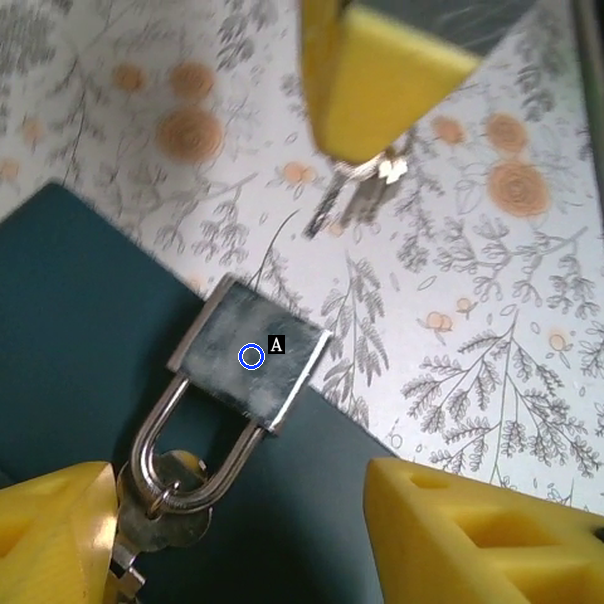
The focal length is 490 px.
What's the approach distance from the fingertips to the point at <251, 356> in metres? 0.021
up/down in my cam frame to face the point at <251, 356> up
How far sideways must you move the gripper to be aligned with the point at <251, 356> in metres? right 0.002
